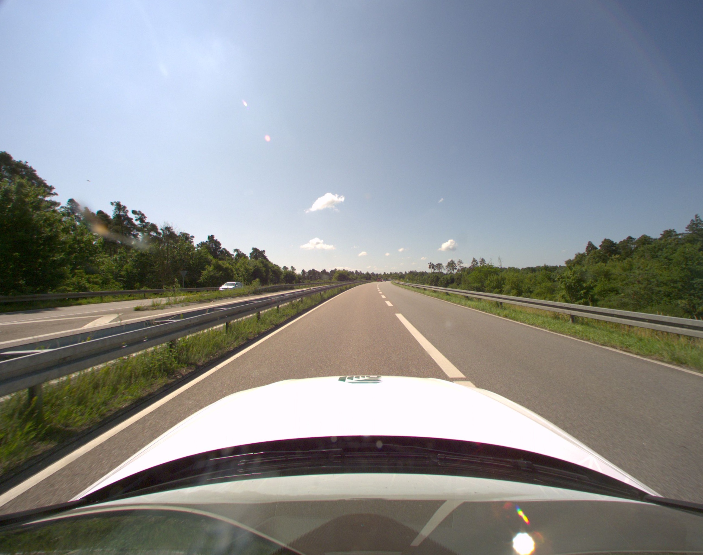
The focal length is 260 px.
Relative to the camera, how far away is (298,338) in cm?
674

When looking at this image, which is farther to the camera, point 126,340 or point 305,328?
point 305,328

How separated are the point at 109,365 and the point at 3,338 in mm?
6644

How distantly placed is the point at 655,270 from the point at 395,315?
37.2m

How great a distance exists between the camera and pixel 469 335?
6.90 metres

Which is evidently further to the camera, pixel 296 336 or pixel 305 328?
pixel 305 328

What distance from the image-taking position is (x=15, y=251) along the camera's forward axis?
51.5ft

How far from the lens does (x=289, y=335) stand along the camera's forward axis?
708 cm

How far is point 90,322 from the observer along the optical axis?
9.15 m

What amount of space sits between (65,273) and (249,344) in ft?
72.8

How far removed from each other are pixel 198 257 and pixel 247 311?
52.5 meters

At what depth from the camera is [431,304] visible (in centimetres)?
1488

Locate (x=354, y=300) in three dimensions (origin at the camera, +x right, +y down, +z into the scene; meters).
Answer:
(-0.11, 1.66, 17.69)

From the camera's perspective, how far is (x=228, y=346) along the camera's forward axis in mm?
5793

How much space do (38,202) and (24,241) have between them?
2.49 metres

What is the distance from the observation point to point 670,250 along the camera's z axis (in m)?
34.7

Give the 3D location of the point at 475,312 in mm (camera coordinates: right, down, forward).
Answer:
(5139, 1563, 11332)

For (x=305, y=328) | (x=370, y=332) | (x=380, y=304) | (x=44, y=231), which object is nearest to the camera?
(x=370, y=332)

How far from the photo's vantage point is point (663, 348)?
4.86 meters

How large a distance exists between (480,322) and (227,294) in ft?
57.2

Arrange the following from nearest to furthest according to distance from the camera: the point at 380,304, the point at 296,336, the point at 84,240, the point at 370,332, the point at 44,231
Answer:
the point at 296,336 → the point at 370,332 → the point at 380,304 → the point at 44,231 → the point at 84,240

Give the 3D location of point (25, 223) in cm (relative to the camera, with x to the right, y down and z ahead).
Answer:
(-1873, -294, 1491)
